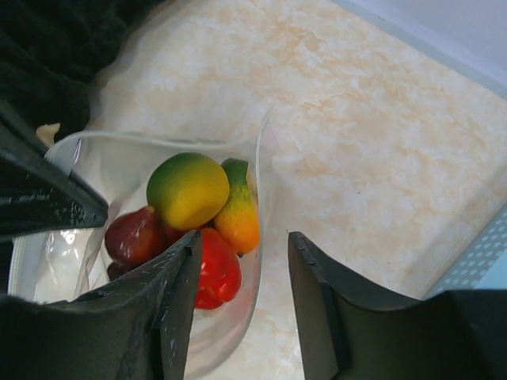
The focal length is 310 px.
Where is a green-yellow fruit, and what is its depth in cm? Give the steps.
Pixel: (187, 190)
Edge pixels: (159, 215), (218, 164)
Size in pixels = sqrt((218 - 159)**2 + (215 - 164)**2) = 78 px
Physical size ~ 6.9 cm
Depth = focal length * physical size / size in pixels = 310 * 6.9 / 78 = 27.4 cm
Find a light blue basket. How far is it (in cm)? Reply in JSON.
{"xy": [479, 268], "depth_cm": 33.5}
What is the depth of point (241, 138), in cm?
42.7
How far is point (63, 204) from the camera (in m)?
0.155
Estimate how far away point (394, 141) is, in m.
0.432
